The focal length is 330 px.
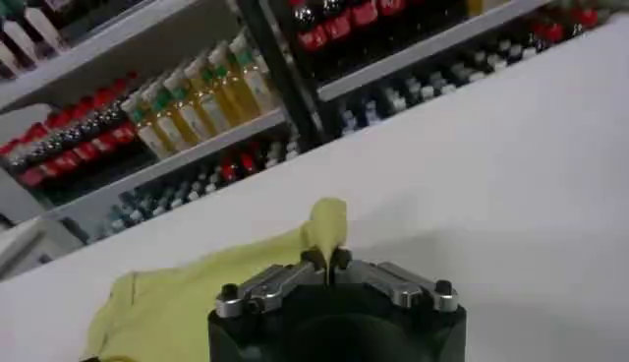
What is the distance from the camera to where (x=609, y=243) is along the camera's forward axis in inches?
7.15

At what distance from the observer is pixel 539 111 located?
1.003 ft

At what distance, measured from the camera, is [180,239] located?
397 millimetres

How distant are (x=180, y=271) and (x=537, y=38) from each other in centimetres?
104.5

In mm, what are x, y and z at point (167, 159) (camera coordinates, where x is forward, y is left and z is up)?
(984, 458, 83)

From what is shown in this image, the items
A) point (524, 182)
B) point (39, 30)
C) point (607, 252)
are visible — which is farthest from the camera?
point (39, 30)

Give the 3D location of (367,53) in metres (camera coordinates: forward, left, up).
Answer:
(0.876, -0.131, 0.360)

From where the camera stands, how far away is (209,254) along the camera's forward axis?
0.34 meters

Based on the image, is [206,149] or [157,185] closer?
[206,149]

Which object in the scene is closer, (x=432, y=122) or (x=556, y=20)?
(x=432, y=122)

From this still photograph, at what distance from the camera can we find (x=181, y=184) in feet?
3.91

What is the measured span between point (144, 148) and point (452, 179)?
3.210ft

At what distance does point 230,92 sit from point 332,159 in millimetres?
624

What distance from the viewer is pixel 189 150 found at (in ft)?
3.16

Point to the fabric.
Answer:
(327, 225)

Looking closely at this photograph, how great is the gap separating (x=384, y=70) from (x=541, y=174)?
687mm

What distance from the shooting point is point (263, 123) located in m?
0.92

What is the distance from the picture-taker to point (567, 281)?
17.4 centimetres
